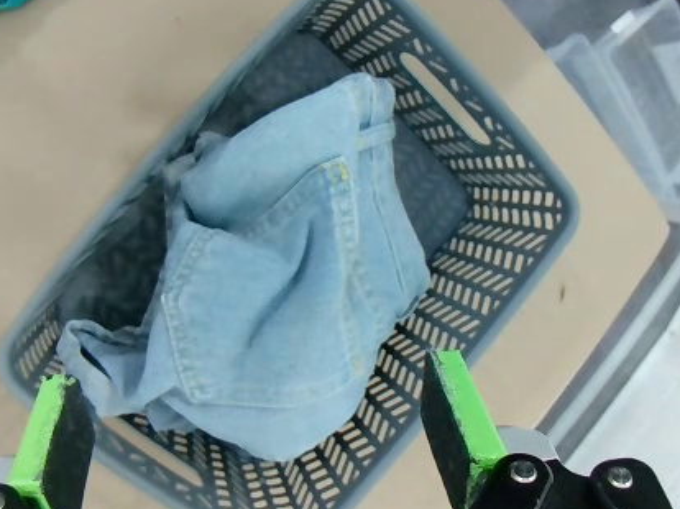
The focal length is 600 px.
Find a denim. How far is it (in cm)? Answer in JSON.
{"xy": [296, 265], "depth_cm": 30.8}
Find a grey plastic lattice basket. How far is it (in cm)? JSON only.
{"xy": [493, 232], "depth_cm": 42.7}
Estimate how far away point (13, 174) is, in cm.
36.2
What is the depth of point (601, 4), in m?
1.508
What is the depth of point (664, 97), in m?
1.616
